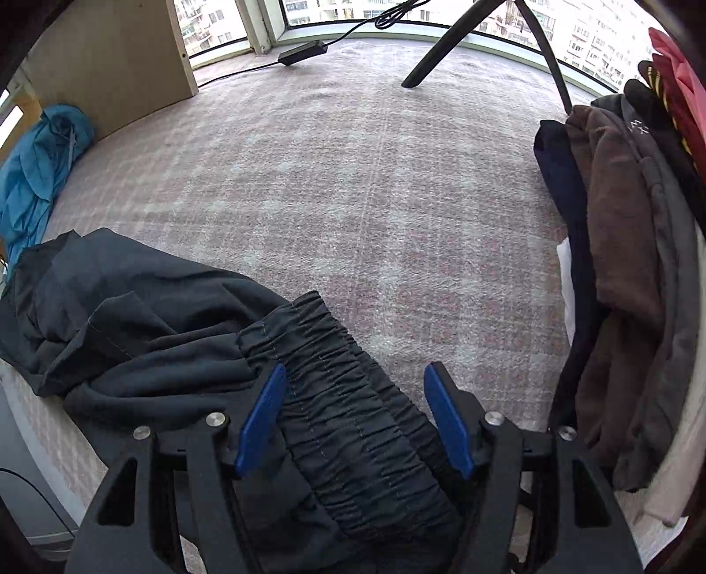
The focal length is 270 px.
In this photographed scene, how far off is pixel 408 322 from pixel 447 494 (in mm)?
92

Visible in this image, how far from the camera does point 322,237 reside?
6.44 inches

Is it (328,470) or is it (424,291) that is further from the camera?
(424,291)

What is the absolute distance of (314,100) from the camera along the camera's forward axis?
0.711 ft

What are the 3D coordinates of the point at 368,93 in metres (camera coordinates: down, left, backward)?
(-0.194, -0.012, -0.212)

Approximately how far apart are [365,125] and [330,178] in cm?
6.6

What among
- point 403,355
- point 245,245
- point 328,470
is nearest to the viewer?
point 328,470

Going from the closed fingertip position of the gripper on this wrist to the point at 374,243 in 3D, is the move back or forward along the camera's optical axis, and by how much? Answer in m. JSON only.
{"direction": "forward", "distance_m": 0.030}

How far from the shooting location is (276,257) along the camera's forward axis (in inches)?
6.40

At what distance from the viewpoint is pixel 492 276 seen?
14.5 cm

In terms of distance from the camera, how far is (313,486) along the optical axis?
0.323 feet

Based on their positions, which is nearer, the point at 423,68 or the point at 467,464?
the point at 467,464

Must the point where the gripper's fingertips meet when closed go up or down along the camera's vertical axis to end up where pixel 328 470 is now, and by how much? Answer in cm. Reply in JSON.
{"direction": "down", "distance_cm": 4.1}

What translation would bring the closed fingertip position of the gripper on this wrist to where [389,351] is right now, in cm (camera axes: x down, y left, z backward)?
(-0.6, -1.6, -0.9)

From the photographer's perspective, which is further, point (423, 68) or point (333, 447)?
point (423, 68)

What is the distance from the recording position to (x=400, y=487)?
0.307 ft

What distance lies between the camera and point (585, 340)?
0.099 metres

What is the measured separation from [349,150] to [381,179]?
40 mm

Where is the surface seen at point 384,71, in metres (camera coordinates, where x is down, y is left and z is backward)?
(-0.248, -0.031, -0.228)

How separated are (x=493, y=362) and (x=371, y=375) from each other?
6.8 cm

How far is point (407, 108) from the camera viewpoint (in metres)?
0.199

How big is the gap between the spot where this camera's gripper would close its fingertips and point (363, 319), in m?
0.028

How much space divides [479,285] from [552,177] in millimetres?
101

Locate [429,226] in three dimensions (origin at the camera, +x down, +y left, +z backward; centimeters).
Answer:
(-4.1, -4.5, -15.9)

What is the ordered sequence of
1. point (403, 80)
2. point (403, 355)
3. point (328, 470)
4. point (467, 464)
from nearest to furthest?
point (467, 464) < point (328, 470) < point (403, 355) < point (403, 80)

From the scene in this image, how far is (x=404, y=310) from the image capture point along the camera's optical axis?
0.474 ft

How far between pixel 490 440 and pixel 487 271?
0.349 feet
